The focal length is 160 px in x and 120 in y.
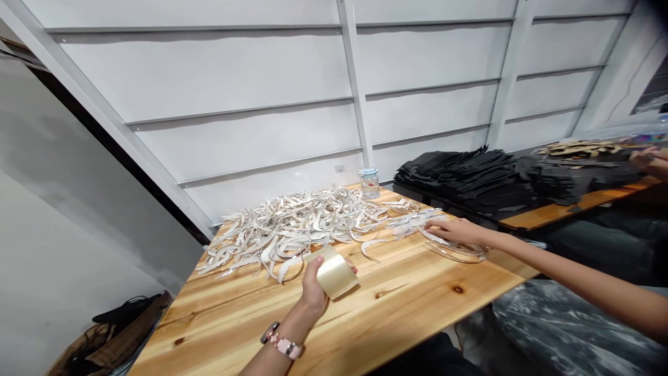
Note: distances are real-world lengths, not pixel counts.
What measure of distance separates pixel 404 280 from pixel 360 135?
0.792 meters

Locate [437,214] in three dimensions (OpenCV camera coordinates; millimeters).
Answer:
(333, 111, 536)

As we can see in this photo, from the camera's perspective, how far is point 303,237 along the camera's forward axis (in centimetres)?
51.7

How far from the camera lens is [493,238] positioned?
31.9 cm

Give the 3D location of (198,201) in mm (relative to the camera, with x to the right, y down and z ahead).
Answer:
(-634, 83, 761)

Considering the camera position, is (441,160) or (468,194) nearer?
(468,194)

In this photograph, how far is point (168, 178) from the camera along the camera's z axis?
2.162 feet

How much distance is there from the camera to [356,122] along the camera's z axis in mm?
814

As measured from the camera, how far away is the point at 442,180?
26.26 inches

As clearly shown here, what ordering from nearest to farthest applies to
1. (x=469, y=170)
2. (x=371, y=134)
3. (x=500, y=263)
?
(x=500, y=263) < (x=469, y=170) < (x=371, y=134)

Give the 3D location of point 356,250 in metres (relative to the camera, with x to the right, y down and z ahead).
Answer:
(0.056, 0.219, 0.439)

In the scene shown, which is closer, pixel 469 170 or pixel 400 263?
pixel 400 263

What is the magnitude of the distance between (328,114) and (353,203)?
0.550 m

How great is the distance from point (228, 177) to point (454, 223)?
87.0 centimetres

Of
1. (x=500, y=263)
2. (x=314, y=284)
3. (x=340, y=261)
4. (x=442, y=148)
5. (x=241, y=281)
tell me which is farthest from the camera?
(x=442, y=148)

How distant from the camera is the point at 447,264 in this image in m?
0.354

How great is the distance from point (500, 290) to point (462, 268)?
0.060m

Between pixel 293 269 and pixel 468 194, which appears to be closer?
pixel 293 269

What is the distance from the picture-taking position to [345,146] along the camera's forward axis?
0.852m

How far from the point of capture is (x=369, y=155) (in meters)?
0.871

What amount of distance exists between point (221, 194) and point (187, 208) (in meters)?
0.145

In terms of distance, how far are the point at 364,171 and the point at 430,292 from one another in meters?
0.514

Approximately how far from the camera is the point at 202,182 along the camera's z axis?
733 millimetres
